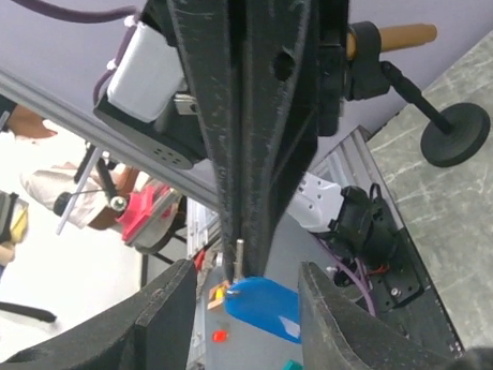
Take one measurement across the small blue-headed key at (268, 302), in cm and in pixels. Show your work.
Real span: about 1.7 cm
Edge pixels: (258, 327), (277, 283)
Apparent span = sqrt((277 - 258)^2 + (327 - 283)^2) = 48 px
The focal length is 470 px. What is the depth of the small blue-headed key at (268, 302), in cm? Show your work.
Depth = focal length * real span / apparent span = 470 * 1.7 / 48 = 16.6 cm
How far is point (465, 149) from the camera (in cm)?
68.0
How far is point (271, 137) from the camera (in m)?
0.164
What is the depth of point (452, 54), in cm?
82.0
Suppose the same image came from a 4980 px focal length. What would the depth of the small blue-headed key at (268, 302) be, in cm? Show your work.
Depth = focal length * real span / apparent span = 4980 * 1.7 / 48 = 176.4 cm
